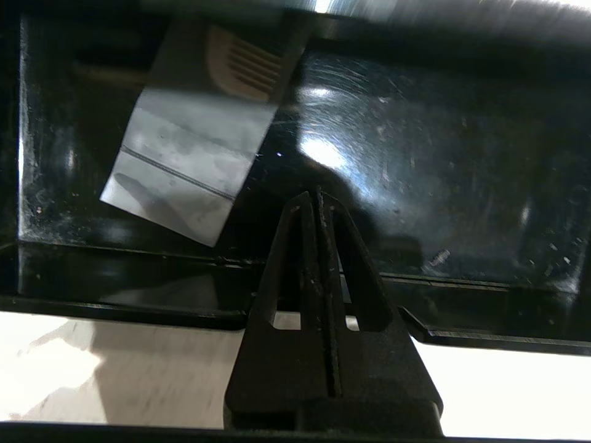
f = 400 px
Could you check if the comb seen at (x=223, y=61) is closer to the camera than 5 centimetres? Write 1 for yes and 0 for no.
0
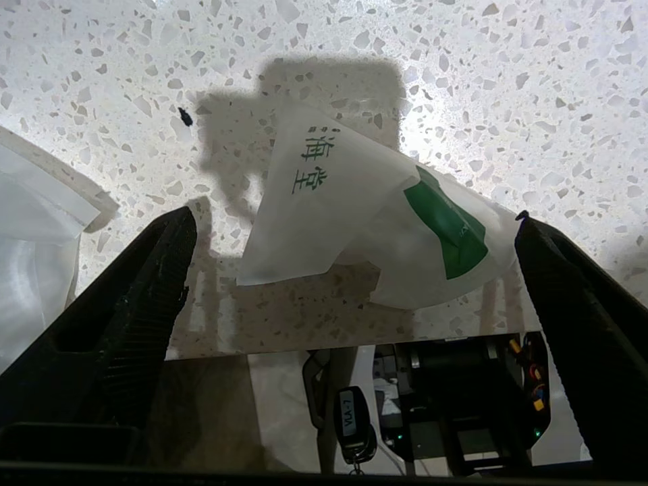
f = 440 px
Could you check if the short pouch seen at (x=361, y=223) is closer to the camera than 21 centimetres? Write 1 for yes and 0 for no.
1
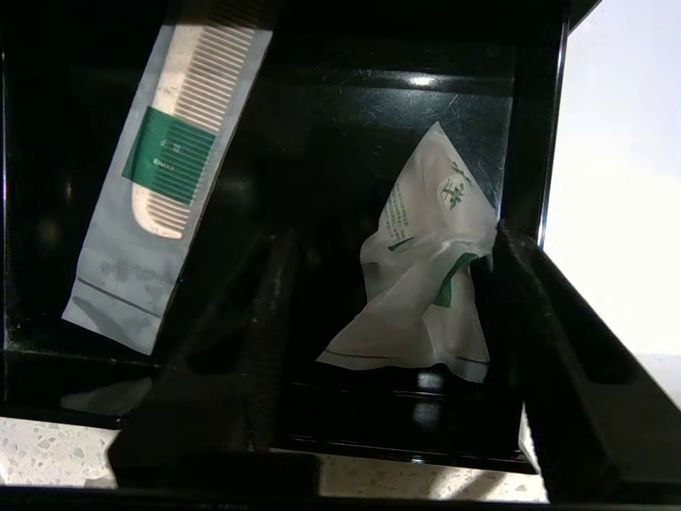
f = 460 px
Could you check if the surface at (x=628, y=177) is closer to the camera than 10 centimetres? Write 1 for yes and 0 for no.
0
